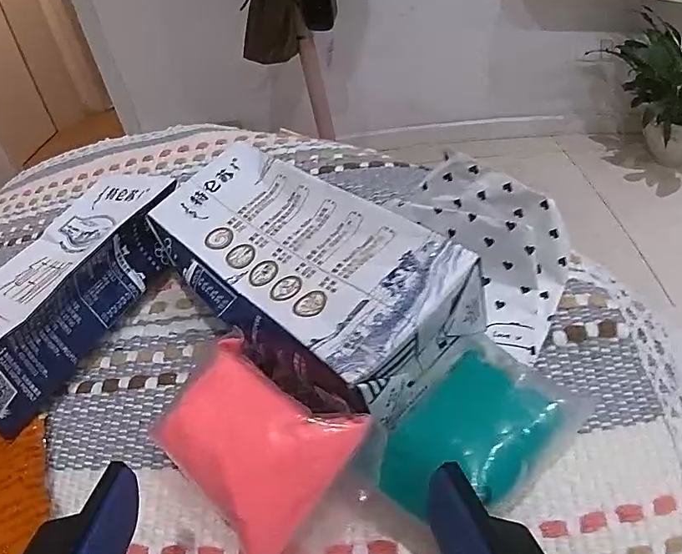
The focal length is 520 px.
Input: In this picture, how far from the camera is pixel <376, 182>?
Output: 0.256 m
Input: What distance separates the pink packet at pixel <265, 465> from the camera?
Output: 0.129 m
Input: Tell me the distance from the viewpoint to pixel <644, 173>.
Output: 1.510 m
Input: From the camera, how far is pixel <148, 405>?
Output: 0.178 m
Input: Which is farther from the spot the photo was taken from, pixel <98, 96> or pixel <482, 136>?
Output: Pixel <98, 96>
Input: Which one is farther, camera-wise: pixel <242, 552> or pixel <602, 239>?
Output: Pixel <602, 239>
